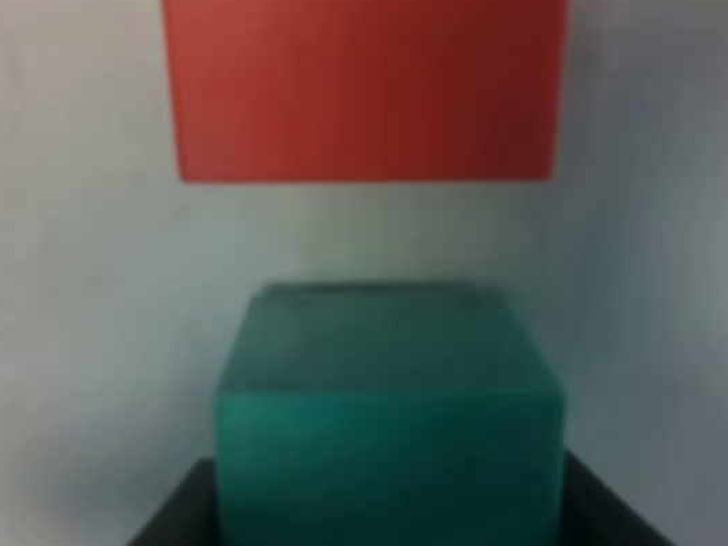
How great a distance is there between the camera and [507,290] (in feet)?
0.45

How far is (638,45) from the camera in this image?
125 millimetres

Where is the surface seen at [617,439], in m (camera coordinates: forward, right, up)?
(0.147, 0.044, -0.029)

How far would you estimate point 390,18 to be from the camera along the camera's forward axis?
9.8 centimetres

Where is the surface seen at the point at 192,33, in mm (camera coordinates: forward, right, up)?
(98, -20, 28)

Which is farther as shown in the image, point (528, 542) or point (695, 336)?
point (695, 336)

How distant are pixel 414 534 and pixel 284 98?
0.06 m

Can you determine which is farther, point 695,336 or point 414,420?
point 695,336

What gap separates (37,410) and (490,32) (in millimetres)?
93

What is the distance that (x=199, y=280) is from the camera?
0.438 ft

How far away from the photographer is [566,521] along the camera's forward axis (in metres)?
0.11

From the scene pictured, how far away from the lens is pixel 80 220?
0.422 ft

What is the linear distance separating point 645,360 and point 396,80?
70 millimetres

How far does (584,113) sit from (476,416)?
0.05 metres

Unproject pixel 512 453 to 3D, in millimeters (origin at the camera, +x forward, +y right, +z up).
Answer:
(106, 19, -23)

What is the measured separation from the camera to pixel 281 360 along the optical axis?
0.11 metres

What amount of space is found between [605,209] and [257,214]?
0.180 ft

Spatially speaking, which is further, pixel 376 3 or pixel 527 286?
pixel 527 286

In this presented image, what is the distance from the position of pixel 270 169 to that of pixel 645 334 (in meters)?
0.07

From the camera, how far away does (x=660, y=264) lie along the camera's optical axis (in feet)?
0.44

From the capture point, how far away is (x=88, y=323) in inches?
5.28
